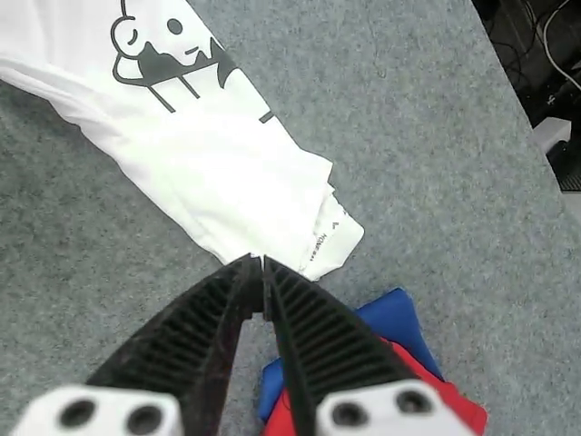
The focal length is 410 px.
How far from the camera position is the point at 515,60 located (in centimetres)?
128.5

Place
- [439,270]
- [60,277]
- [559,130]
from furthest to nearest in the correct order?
[559,130], [439,270], [60,277]

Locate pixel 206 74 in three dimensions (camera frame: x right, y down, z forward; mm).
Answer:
(-56, -100, 294)

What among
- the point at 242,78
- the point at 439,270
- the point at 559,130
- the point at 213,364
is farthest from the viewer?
the point at 559,130

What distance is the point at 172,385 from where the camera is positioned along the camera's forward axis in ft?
0.270

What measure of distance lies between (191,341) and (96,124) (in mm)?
221

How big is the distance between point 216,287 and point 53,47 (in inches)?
9.15

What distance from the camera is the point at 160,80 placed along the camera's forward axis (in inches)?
11.16

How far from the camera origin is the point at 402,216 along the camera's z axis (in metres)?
0.346

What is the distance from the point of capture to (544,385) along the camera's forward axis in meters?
0.399

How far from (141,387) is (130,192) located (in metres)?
0.217

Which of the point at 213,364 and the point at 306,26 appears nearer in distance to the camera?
the point at 213,364

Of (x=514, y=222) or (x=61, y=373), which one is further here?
(x=514, y=222)

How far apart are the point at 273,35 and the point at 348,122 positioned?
8.6cm

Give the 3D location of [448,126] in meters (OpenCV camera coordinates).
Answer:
(0.142, -0.076, 0.360)

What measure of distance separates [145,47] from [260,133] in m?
0.096

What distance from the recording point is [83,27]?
0.268 metres

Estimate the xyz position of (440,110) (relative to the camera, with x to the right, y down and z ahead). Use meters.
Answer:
(0.134, -0.090, 0.358)

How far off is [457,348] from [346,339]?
1.035ft

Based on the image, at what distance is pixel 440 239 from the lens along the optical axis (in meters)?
0.359

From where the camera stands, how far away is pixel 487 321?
1.233ft

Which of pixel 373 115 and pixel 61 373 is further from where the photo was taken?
pixel 373 115

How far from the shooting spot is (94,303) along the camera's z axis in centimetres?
27.2
